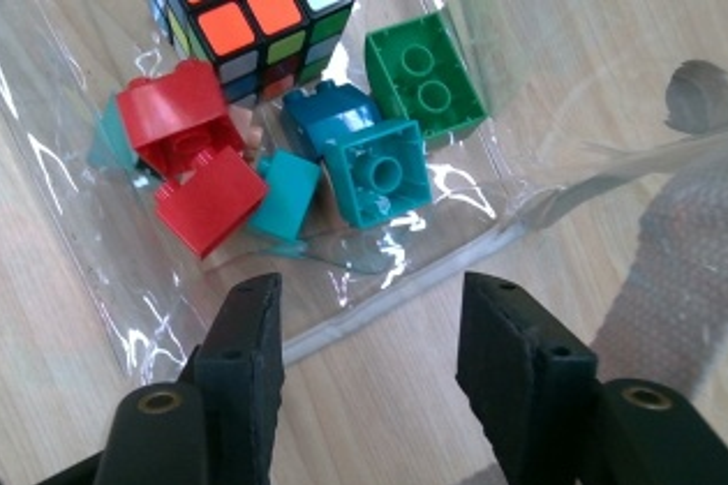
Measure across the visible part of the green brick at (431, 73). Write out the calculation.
Physical size ~ 3.5 cm
Opposite edges: (377, 99), (461, 60)
Size in the image = sqrt((461 - 377)**2 + (99 - 60)**2) = 93 px
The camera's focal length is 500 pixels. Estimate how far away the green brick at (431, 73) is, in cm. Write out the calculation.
Depth = focal length * physical size / size in the image = 500 * 3.5 / 93 = 18.8 cm
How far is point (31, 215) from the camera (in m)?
0.199
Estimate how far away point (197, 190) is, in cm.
15.5
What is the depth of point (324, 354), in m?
0.224
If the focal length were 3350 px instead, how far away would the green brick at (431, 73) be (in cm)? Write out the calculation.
Depth = focal length * physical size / size in the image = 3350 * 3.5 / 93 = 126.1 cm
